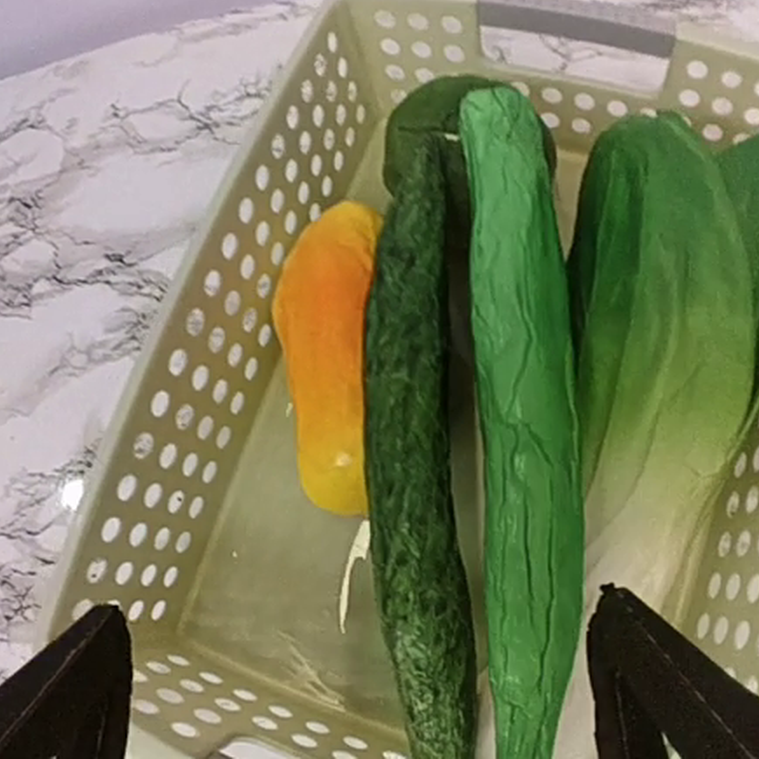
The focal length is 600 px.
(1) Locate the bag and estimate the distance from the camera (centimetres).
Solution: I can't see the bag here.
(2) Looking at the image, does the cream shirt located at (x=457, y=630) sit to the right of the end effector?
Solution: I don't see any cream shirt in this image.
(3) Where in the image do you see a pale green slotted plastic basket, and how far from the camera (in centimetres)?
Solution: (x=574, y=23), 20 cm
